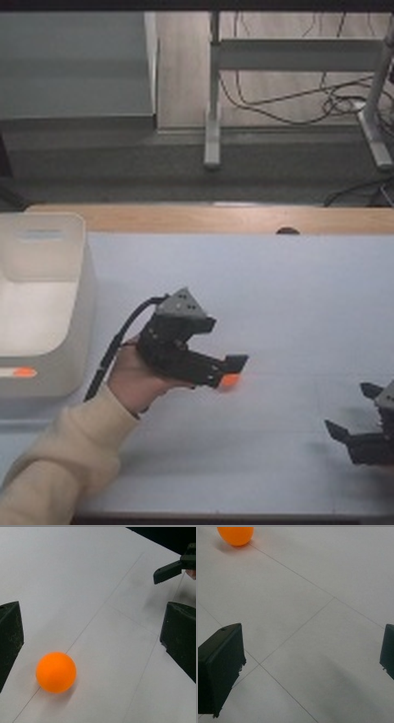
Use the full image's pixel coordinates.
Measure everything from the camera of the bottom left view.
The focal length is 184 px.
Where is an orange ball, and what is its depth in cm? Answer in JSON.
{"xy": [56, 672], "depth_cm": 16.7}
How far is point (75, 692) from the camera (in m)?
0.20
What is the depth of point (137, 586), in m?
0.32
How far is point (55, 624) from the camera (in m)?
0.24
